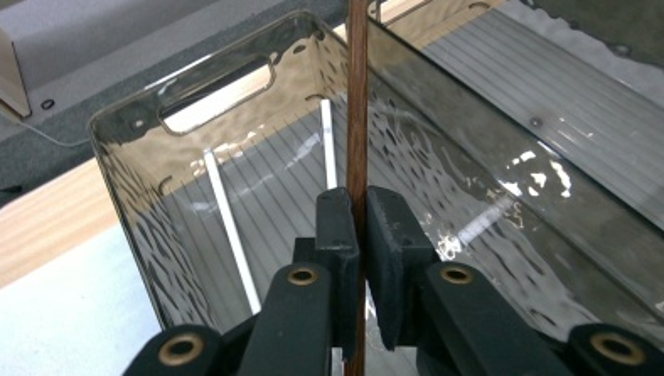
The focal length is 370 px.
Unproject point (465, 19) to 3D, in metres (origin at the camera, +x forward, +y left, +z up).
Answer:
(0.327, -0.119, 0.150)

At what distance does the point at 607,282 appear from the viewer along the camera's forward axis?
0.18 meters

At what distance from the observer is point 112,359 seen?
213mm

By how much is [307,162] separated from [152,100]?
0.11m

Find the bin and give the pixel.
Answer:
(128, 171)

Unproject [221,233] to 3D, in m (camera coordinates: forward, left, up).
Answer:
(0.246, 0.075, -0.031)

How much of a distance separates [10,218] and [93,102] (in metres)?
1.30

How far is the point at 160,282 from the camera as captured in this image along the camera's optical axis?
0.17m

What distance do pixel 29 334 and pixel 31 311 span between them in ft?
0.05

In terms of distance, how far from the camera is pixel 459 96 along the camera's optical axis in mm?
198

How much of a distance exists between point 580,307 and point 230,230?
208mm

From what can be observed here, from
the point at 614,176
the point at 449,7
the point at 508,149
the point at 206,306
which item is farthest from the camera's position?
the point at 449,7

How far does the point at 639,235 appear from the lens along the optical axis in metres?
0.15

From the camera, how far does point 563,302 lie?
0.649 ft

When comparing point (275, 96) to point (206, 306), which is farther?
point (275, 96)

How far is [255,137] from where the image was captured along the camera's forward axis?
28.5 centimetres

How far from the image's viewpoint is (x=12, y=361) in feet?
0.72

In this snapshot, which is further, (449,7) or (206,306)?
(449,7)

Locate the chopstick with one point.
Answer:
[358,108]
